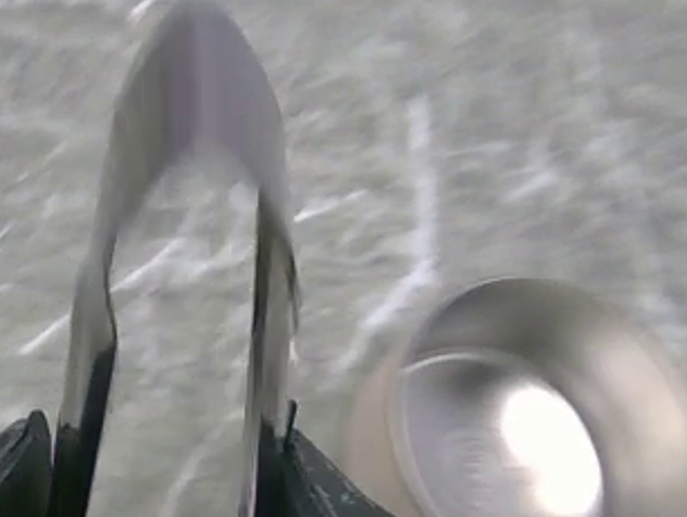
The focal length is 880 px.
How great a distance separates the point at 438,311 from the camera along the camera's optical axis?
0.313 m

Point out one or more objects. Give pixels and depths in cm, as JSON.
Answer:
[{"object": "lunch box", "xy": [533, 446], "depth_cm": 36.4}]

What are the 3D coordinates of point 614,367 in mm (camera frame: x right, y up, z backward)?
(100, -42, -350)

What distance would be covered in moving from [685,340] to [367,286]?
0.496ft

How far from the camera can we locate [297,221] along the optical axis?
0.391 meters

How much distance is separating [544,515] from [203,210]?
0.612 ft

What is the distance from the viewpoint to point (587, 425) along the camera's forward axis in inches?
14.48

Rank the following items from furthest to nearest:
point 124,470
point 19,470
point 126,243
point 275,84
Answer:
point 275,84, point 126,243, point 124,470, point 19,470

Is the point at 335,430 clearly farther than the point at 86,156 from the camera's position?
No

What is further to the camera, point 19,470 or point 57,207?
point 57,207

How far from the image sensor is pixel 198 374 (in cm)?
34.4

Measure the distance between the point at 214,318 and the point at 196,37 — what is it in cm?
14.3

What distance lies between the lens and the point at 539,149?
1.489 ft

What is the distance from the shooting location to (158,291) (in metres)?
0.355

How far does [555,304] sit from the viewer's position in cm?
34.2

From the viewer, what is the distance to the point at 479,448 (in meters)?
0.359

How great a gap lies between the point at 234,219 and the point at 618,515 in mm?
194

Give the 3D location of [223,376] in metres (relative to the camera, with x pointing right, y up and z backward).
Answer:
(-0.048, -0.047, -0.346)
